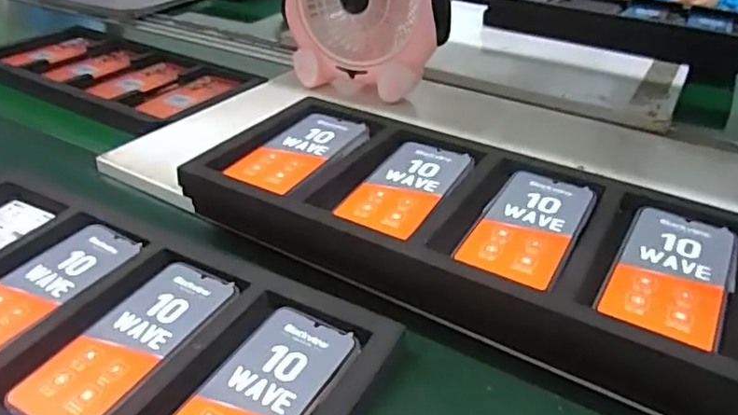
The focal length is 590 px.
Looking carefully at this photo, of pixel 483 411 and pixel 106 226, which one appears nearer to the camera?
pixel 483 411

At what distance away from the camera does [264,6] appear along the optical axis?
144.2 centimetres

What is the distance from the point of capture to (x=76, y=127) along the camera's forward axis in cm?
82.8

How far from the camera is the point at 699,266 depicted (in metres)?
0.474

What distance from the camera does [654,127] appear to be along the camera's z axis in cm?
84.5

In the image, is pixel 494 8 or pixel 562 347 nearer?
pixel 562 347

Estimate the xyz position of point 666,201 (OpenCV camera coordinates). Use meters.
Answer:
(0.271, -0.006, 0.548)

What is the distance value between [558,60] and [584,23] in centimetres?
12.2

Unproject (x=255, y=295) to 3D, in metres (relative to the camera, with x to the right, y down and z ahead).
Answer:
(-0.095, 0.073, 0.496)

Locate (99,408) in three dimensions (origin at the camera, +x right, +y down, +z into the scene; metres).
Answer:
(-0.187, 0.139, 0.414)

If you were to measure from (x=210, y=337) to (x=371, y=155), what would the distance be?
0.242 meters

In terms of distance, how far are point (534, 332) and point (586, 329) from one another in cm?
4.1

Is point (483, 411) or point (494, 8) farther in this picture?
point (494, 8)

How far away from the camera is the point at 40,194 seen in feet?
2.073

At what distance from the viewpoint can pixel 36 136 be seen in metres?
0.773

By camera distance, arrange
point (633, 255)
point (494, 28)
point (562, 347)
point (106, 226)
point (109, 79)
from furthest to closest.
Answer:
point (494, 28) > point (109, 79) > point (106, 226) > point (633, 255) > point (562, 347)

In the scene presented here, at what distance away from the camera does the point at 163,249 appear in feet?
1.783

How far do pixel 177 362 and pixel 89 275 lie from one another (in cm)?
14.6

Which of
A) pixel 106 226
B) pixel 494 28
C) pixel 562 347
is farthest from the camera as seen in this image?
pixel 494 28

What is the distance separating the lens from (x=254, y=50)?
1127 mm

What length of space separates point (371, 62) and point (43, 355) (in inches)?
22.67

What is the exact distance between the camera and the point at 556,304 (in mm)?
419

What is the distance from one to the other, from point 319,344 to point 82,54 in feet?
2.678
